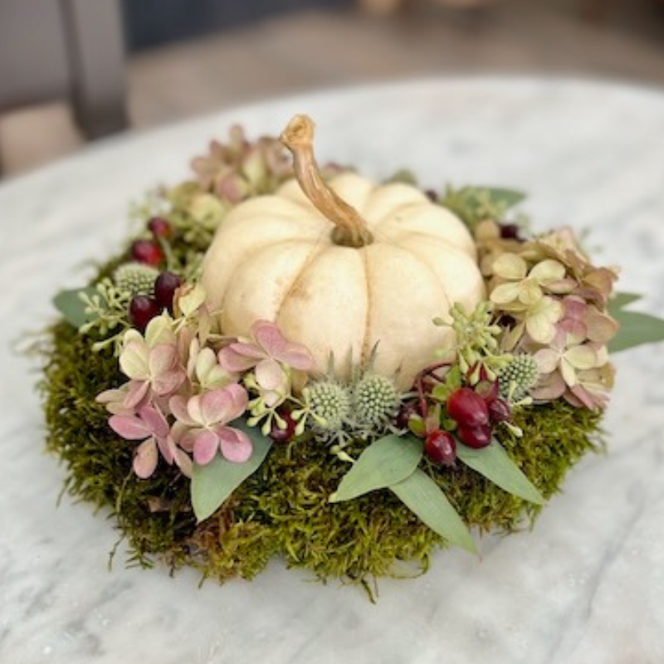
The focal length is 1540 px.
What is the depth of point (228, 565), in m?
0.726
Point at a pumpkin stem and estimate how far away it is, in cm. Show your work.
Pixel: (318, 187)
Endpoints: (288, 124), (358, 246)
Apparent size = √((358 − 288)² + (246 − 124)²) = 141 px
Actual size ≈ 7.0 cm
Depth = focal length × actual size ÷ apparent size = 1540 × 7.0 ÷ 141 = 76.5 cm
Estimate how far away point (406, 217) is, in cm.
82.0
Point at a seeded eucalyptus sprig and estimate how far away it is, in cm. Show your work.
Pixel: (476, 341)
Endpoints: (458, 303), (492, 380)
Apparent size = √((492 − 458)² + (380 − 303)²) = 84 px
Actual size ≈ 4.0 cm
Depth = focal length × actual size ÷ apparent size = 1540 × 4.0 ÷ 84 = 73.3 cm
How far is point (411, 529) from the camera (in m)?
0.724
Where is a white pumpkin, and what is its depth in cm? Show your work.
Pixel: (344, 266)
Endpoints: (217, 236), (481, 298)
Apparent size = √((481 − 217)² + (298 − 236)²) = 271 px
Actual size ≈ 13.6 cm
Depth = focal length × actual size ÷ apparent size = 1540 × 13.6 ÷ 271 = 77.3 cm
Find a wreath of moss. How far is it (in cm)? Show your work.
Pixel: (282, 486)
Endpoints: (50, 449), (535, 511)
Apparent size = √((535 − 50)² + (511 − 449)²) = 489 px
Actual size ≈ 23.4 cm
Depth = focal length × actual size ÷ apparent size = 1540 × 23.4 ÷ 489 = 73.7 cm
